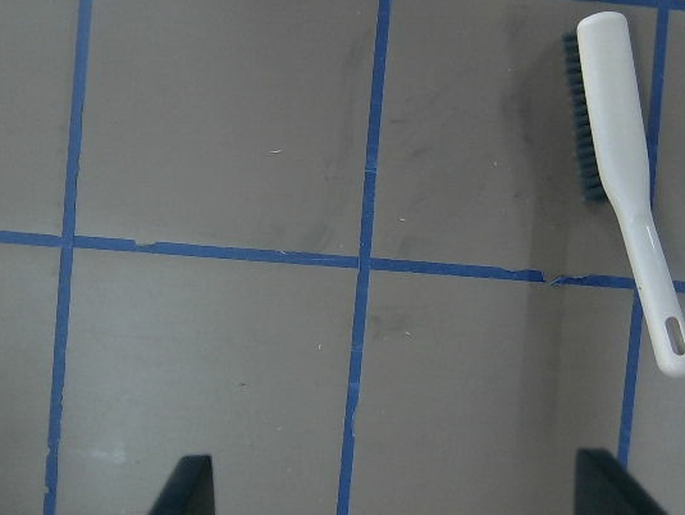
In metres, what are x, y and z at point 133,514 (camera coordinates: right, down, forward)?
(-0.174, 0.214, 0.498)

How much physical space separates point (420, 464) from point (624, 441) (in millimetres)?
177

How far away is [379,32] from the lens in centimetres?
48.7

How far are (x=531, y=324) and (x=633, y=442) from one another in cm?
13.6

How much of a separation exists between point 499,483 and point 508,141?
29.0cm

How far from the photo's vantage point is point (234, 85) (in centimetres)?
48.5

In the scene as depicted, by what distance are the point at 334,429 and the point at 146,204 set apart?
24.3 centimetres

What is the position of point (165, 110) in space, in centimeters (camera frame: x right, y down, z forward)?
(-14.4, -12.0, 48.4)

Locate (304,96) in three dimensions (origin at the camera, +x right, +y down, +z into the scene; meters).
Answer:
(-0.032, -0.132, 0.487)

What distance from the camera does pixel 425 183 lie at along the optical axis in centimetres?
49.4

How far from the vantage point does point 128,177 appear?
485 mm

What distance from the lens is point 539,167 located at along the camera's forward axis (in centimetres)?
49.6

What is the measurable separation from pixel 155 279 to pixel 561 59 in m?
0.383

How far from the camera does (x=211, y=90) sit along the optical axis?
485 mm

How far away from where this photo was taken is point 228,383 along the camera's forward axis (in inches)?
19.53

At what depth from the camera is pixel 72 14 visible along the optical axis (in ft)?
1.567

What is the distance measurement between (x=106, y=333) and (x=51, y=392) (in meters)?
0.067

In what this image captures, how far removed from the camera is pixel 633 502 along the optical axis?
4.66 inches
